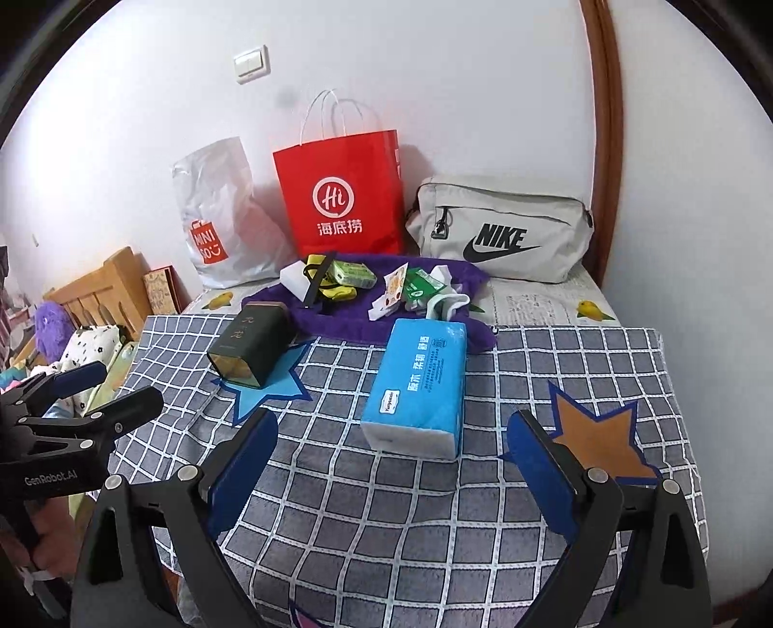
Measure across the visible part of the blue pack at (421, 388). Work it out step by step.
Physical size ≈ 9.0 cm
Opposite edges: (373, 383), (463, 393)
Size in pixels = √((463 − 373)² + (393 − 383)²) = 91 px
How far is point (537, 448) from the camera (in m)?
0.085
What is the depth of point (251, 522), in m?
0.230
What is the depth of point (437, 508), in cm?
22.8
